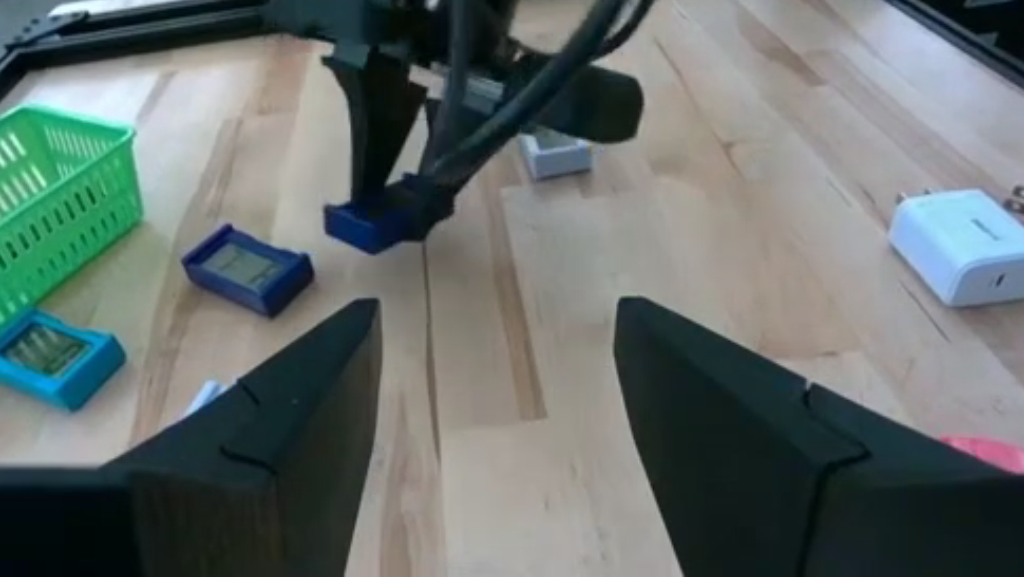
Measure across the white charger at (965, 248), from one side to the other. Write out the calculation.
Real size ≈ 4.5 cm
Edges: (931, 289), (1001, 207)
Size in the image = √((1001 − 931)² + (289 − 207)²) = 108 px
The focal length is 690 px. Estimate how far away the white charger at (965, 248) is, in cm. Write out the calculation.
Distance = focal length × real size / size in the image = 690 × 4.5 / 108 = 28.8 cm
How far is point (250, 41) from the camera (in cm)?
61.2
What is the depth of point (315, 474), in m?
0.068
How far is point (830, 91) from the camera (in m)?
0.429
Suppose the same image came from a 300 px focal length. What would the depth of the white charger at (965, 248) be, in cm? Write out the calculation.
Distance = focal length × real size / size in the image = 300 × 4.5 / 108 = 12.5 cm
